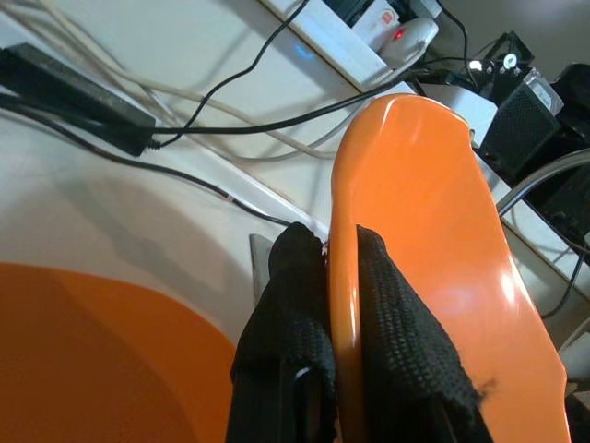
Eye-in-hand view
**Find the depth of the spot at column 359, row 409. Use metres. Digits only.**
0.059

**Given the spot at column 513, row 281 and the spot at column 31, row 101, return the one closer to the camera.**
spot at column 513, row 281

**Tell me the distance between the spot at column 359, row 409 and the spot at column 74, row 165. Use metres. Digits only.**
0.330

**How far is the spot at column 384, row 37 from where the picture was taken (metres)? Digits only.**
0.463

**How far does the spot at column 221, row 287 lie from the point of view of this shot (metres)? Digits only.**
0.310

